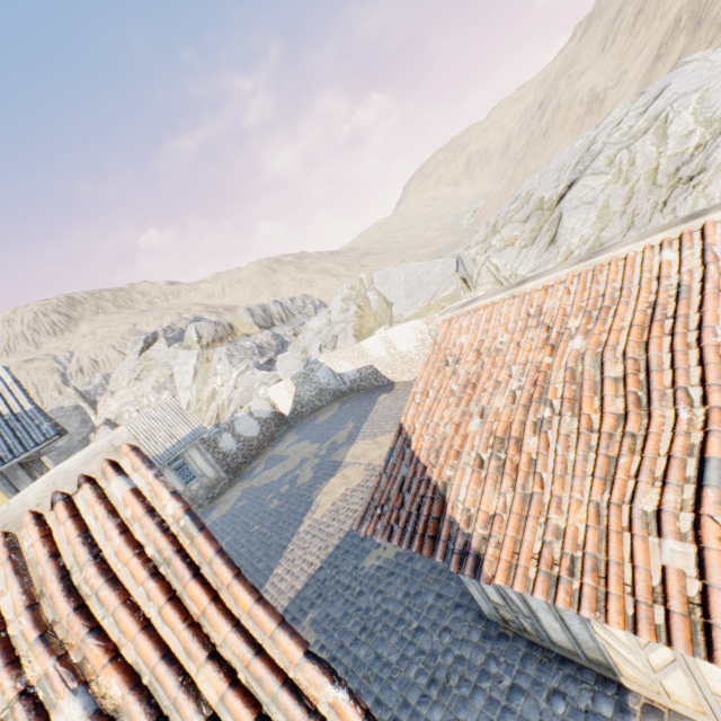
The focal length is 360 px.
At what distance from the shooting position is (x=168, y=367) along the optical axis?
153ft

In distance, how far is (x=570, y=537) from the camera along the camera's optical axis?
10.0 ft

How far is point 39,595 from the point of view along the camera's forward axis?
7.75 ft

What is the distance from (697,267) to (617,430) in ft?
6.65

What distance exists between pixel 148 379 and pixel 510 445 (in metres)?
52.2

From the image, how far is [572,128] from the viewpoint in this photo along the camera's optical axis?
60.2 m

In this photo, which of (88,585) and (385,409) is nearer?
(88,585)

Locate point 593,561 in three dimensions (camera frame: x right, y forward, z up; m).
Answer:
(1.83, 2.83, -1.58)

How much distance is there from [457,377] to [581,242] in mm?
9025

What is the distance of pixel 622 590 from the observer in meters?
2.62

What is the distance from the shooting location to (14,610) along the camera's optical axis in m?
2.30

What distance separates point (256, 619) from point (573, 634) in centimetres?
471

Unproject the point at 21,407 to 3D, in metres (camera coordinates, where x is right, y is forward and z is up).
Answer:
(-10.09, 10.75, -1.39)

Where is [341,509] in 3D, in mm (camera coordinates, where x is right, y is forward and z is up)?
(-623, 12078, -5001)

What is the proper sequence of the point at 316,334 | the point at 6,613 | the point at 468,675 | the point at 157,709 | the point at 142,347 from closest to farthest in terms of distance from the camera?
the point at 157,709, the point at 6,613, the point at 468,675, the point at 316,334, the point at 142,347

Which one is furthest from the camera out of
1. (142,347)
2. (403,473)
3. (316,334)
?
(142,347)

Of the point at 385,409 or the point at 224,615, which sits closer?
the point at 224,615

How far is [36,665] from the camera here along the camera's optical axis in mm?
2111

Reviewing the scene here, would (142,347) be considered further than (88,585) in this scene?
Yes

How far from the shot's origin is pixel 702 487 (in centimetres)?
261

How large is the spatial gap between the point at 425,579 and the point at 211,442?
1830 centimetres

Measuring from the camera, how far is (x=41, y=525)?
8.67 ft

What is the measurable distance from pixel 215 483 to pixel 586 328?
22.3 metres
